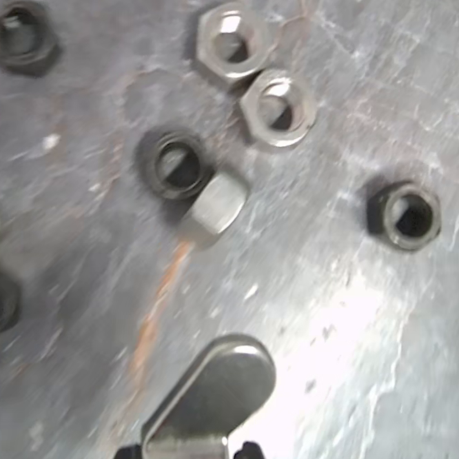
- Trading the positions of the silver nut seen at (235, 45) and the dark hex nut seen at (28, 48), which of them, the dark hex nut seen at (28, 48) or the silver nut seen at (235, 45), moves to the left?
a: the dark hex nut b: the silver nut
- b
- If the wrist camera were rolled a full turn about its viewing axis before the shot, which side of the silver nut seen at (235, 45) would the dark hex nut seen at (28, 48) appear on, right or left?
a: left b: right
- a
